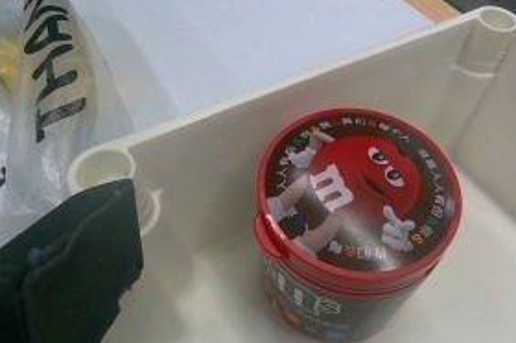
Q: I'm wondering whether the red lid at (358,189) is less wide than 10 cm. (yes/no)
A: Yes.
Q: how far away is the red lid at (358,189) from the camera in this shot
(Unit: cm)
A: 12.1
